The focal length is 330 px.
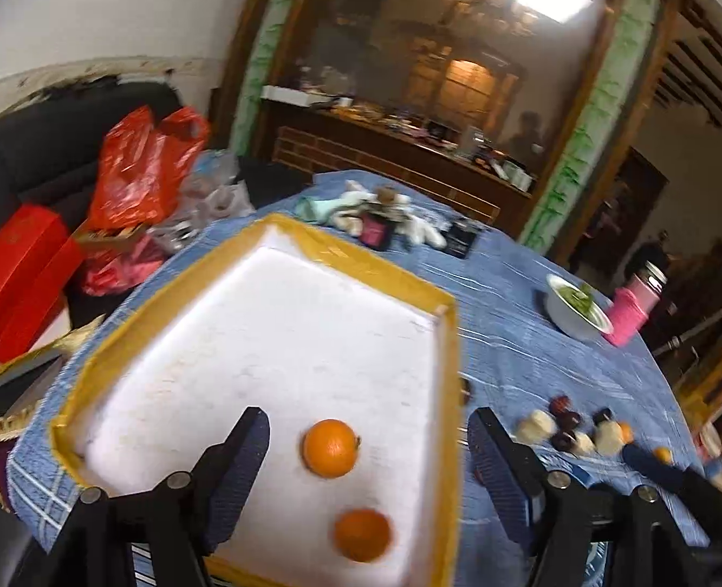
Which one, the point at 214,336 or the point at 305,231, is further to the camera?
the point at 305,231

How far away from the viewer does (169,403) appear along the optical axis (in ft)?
0.610

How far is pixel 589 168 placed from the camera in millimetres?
1177

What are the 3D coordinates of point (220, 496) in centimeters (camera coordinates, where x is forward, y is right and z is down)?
(6.7, -3.6, 5.0)

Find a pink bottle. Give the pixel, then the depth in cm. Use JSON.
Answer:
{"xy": [633, 311], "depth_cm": 49.3}

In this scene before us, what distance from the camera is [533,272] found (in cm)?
64.2

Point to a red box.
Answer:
(19, 278)

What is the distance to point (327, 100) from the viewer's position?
1228mm

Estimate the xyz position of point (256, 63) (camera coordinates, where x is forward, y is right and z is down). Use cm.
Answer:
(128.0, -50.6, -112.5)

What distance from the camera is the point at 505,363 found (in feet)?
1.179

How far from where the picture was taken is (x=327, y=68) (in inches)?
51.14

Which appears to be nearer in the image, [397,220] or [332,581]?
[332,581]

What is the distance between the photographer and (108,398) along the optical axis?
0.527ft

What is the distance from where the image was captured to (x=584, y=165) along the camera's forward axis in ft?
3.860

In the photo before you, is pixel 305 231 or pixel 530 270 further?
pixel 530 270

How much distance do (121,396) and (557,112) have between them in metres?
1.628

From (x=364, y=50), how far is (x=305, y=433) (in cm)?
156.4

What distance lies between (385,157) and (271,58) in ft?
2.300

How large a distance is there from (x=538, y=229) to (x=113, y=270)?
5.308 feet
